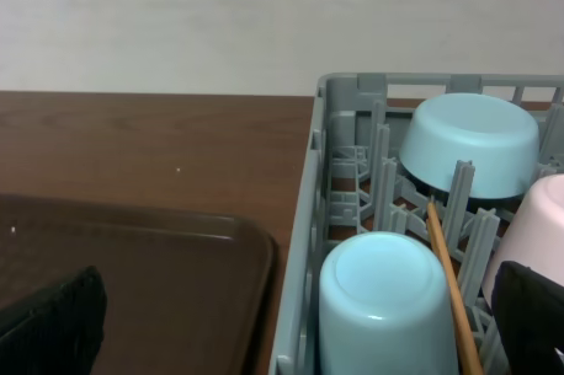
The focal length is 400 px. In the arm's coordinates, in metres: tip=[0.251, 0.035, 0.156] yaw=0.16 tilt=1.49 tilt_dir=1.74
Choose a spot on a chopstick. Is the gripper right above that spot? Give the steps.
Chopstick: pixel (467, 355)
Where the gripper would land: below the picture
Error right in the picture: about 0.093 m
Error up in the picture: about 0.076 m
Picture right, in the arm's axes = (cos(yaw), sin(yaw)) = (cos(0.16), sin(0.16)) = (0.987, 0.159)
Picture up, in the arm's axes = (-sin(yaw), cos(yaw)) = (-0.159, 0.987)
Move = error right * picture right + error up * picture up = 0.093 * (0.987, 0.159) + 0.076 * (-0.159, 0.987) = (0.080, 0.090) m
New position = tip + move = (0.251, 0.035) + (0.080, 0.090) = (0.331, 0.125) m
Length of the move = sqrt(0.080^2 + 0.090^2) = 0.120 m
Lined up (within 0.02 m)? 0.120 >= 0.02, so no
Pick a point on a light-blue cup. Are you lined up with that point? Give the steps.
Light-blue cup: pixel (384, 319)
Where the gripper would land: below the picture
Error right in the picture: about 0.034 m
Error up in the picture: about 0.040 m
Picture right, in the arm's axes = (cos(yaw), sin(yaw)) = (cos(0.16), sin(0.16)) = (0.987, 0.159)
Picture up, in the arm's axes = (-sin(yaw), cos(yaw)) = (-0.159, 0.987)
Move = error right * picture right + error up * picture up = 0.034 * (0.987, 0.159) + 0.040 * (-0.159, 0.987) = (0.027, 0.045) m
New position = tip + move = (0.251, 0.035) + (0.027, 0.045) = (0.278, 0.080) m
Length of the move = sqrt(0.027^2 + 0.045^2) = 0.052 m
Lined up (within 0.02 m)? 0.052 >= 0.02, so no
